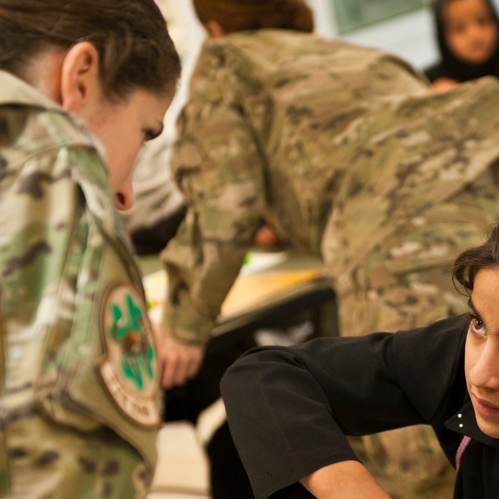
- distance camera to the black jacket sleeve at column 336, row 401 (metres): 1.4
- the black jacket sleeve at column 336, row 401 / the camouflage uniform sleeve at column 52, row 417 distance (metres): 0.5
